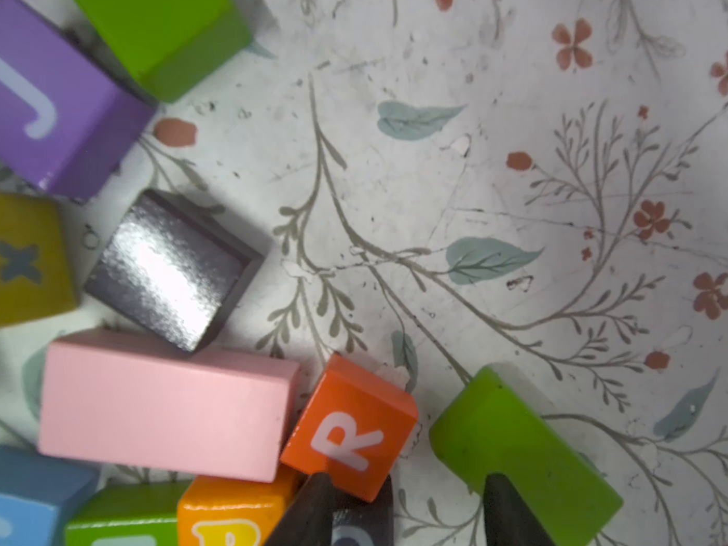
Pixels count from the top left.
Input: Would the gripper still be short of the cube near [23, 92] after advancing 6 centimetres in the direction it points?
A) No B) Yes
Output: A
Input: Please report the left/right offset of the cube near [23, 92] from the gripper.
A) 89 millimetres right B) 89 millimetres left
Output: B
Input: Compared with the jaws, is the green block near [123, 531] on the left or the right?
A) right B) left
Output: B
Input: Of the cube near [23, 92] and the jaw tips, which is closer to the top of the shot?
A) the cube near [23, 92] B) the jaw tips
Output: A
